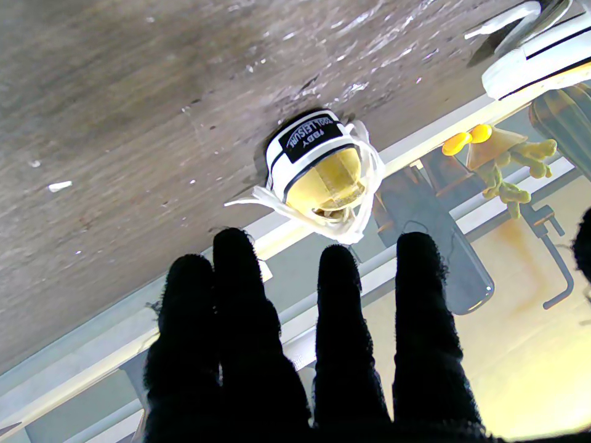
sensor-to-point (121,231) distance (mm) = 258
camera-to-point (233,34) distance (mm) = 125
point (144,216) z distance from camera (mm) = 256
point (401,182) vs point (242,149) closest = point (242,149)
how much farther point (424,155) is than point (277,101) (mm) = 359
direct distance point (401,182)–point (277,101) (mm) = 403
